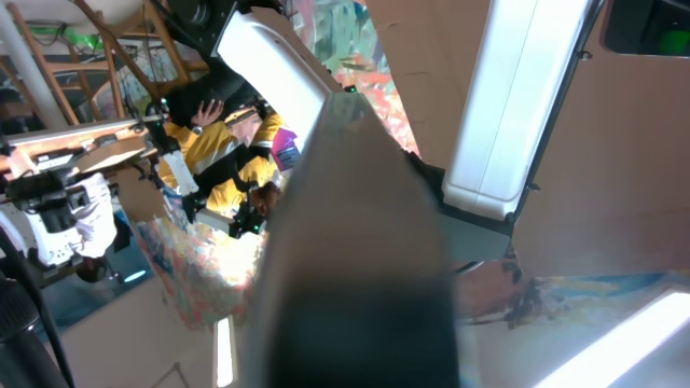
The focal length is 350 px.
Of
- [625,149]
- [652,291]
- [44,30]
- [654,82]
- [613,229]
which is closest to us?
[654,82]

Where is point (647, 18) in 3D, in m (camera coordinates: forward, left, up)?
(0.191, -0.166, 0.097)

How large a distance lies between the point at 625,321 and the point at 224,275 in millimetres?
2586

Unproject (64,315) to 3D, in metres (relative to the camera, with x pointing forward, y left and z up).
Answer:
(2.635, 2.147, -0.916)

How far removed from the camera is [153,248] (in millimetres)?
2848

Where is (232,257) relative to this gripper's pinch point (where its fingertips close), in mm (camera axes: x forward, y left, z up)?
(2334, 789, -397)

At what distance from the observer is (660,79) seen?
1.989ft

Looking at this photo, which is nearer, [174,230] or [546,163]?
[546,163]

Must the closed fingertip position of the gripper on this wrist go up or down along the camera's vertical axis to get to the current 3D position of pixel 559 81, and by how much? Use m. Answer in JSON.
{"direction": "up", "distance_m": 0.106}

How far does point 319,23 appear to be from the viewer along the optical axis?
2732mm

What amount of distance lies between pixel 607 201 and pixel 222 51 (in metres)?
0.782

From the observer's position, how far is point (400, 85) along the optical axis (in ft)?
2.779

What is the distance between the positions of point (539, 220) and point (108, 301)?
10.393ft

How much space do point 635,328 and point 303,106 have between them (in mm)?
2506

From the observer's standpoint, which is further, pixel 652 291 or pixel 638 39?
pixel 652 291

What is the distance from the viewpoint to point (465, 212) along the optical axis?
10.65 inches

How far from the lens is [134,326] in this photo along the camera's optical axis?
282.1 centimetres

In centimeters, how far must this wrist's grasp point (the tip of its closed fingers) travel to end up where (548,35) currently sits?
21.5

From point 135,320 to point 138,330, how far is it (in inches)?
3.26

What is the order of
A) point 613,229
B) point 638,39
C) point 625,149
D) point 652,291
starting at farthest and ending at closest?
point 652,291 → point 613,229 → point 625,149 → point 638,39

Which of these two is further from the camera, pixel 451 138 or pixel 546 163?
pixel 451 138

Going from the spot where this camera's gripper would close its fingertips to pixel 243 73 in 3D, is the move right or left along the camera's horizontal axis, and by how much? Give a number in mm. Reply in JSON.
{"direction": "left", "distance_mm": 95}

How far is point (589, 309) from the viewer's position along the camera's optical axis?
7.700 feet

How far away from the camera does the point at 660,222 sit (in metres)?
0.694

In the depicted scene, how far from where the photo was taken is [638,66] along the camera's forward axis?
0.611 meters

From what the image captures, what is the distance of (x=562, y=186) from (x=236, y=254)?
82.30 inches

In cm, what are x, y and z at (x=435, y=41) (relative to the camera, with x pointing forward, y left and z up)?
(77.4, -19.8, 34.2)
